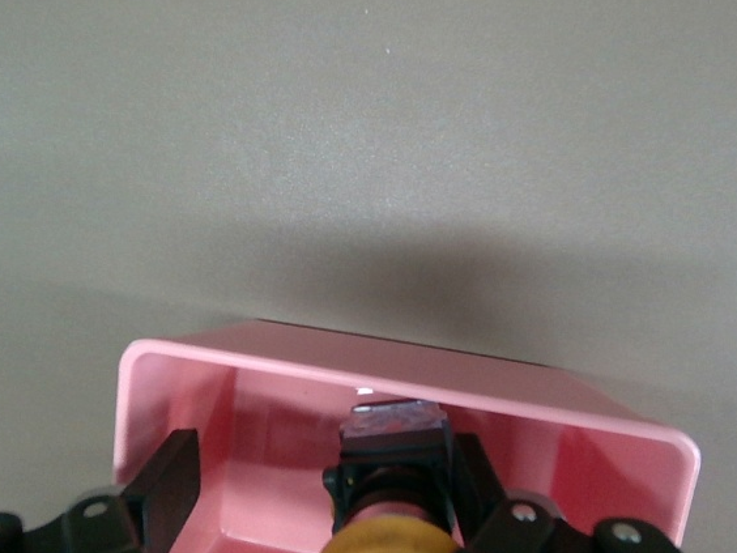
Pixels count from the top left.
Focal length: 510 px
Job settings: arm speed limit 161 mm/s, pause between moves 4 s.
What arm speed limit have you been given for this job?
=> 161 mm/s
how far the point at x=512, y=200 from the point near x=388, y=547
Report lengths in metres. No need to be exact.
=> 0.12 m.
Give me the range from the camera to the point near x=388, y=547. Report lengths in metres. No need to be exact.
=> 0.11 m.
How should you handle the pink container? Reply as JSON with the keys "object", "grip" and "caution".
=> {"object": "pink container", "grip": "pinch one wall gently near the rim", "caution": "avoid squeezing hard enough to bend the wall"}
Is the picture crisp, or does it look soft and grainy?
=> Somewhat soft and grainy
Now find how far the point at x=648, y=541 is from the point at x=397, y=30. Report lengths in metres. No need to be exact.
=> 0.17 m.
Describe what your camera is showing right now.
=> A pink, open box with rounded corners sits against a plain grey surface, with black gripper parts and a rounded yellow object in front of it.
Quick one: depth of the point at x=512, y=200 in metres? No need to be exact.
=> 0.18 m.
